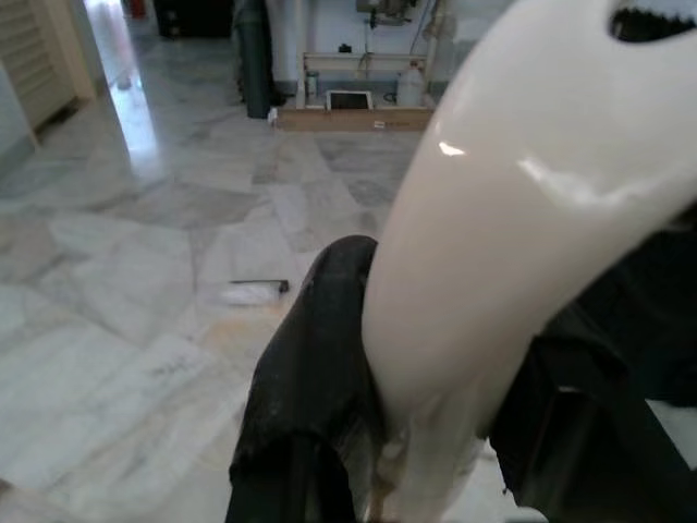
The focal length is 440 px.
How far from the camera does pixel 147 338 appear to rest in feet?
3.452

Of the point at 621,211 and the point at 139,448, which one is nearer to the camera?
the point at 621,211

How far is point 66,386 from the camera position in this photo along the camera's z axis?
0.942m

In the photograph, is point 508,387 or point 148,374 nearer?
point 508,387

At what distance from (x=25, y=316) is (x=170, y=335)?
38.0cm

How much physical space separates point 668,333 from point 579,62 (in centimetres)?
102.7

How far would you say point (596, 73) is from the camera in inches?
2.56

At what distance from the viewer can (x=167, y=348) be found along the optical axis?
40.69 inches

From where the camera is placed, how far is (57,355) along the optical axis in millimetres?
1002

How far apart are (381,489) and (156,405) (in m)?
0.978

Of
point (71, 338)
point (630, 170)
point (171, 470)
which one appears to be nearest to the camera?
point (630, 170)

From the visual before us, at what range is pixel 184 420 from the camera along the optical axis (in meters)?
0.891

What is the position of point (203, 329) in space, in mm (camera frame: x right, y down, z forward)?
(-361, 184, 1084)

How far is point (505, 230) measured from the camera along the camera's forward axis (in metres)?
0.071

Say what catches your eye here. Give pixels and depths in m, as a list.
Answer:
- dustpan handle (502, 252): 0.070 m

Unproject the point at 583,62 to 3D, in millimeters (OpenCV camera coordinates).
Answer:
(35, -29, 65)

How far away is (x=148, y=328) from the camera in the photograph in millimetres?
1077

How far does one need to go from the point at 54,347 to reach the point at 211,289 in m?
0.379
